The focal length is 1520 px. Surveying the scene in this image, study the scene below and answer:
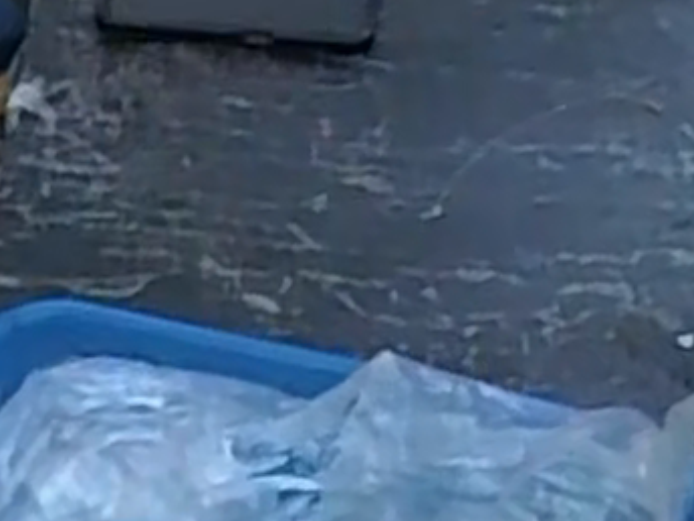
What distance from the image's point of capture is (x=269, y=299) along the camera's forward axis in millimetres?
810

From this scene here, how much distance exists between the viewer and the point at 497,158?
2.902 ft

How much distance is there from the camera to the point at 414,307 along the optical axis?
806mm

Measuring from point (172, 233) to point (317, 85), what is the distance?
0.148 m

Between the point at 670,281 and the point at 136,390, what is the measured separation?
320 mm

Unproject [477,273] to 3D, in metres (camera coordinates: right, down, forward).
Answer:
(0.070, 0.007, 0.823)

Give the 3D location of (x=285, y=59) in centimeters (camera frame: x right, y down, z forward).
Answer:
(-3.8, -12.3, 93.1)

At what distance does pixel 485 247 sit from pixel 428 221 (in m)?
0.036

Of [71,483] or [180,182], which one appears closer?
[71,483]

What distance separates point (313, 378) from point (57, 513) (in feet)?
0.410

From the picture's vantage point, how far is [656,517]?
62.9cm

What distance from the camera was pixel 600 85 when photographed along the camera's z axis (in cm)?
92.6

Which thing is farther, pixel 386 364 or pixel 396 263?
pixel 396 263

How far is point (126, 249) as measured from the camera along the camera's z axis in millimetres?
822

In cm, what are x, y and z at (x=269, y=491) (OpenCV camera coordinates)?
(-3.3, 9.7, 64.3)

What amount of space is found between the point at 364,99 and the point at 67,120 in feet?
0.579

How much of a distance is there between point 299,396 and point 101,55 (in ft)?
1.104

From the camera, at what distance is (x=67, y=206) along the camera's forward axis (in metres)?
0.838

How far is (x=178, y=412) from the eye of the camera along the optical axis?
0.651 m

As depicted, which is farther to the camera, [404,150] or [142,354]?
[404,150]

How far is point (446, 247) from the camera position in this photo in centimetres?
83.4
